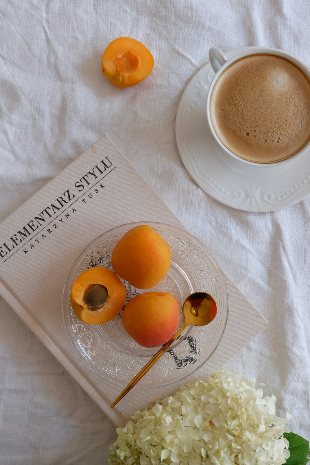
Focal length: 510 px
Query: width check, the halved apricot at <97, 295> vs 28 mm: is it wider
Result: Yes.
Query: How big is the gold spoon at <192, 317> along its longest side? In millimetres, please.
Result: 137 mm.
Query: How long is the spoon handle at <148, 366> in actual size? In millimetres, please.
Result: 103 mm.
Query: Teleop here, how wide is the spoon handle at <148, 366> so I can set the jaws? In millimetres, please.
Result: 5 mm.
